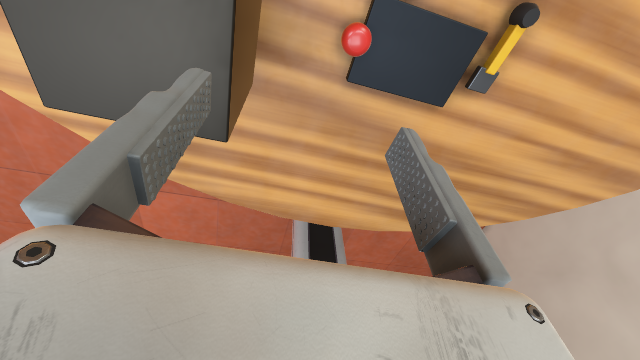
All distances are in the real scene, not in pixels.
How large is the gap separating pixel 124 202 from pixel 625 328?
178.7cm

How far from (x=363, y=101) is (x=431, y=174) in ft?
0.91

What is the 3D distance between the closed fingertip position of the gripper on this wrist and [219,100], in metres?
0.07

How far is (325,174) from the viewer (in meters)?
0.45

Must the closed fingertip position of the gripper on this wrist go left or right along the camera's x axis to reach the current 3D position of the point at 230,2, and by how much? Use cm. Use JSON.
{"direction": "left", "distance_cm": 4.3}

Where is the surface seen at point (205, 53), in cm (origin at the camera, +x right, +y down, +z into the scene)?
(-7.0, -7.7, 15.5)

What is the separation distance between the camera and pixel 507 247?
1.62m

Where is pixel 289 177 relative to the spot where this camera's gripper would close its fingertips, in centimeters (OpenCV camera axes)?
(-4.8, 3.0, 31.0)

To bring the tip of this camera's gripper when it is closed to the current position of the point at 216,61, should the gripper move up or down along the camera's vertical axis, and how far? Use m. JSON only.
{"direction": "up", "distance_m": 0.040}

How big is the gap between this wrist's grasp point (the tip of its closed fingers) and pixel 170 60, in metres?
0.10

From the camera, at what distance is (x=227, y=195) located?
47.2 centimetres

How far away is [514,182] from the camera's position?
19.29 inches

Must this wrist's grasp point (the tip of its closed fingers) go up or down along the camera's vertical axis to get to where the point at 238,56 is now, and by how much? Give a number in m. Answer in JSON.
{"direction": "up", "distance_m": 0.052}

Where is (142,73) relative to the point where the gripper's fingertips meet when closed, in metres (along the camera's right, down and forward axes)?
(-0.106, -0.033, 0.018)

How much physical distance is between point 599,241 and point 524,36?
4.772 ft

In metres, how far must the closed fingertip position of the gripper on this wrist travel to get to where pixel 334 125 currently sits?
0.26

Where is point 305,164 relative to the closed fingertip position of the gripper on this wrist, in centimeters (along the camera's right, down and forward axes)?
(-1.9, 0.7, 29.3)

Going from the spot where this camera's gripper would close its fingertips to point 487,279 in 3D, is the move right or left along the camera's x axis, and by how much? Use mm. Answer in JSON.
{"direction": "right", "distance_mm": 59}

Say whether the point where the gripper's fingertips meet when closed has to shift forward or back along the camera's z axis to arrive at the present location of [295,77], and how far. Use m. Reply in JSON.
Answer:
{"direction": "forward", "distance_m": 0.199}

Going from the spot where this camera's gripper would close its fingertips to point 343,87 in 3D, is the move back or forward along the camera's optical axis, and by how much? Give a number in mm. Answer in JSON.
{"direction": "forward", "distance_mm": 211}
